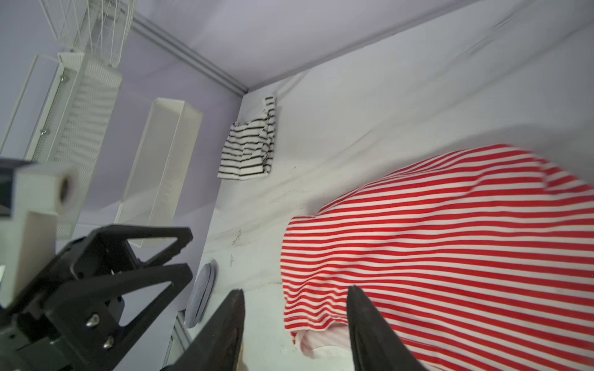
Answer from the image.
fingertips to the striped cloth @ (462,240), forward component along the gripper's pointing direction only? 9.3 cm
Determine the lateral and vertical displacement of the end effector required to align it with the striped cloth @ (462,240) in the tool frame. 16.7 cm right, 5.3 cm down
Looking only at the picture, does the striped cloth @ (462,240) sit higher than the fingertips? yes
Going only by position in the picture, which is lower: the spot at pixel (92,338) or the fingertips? the spot at pixel (92,338)
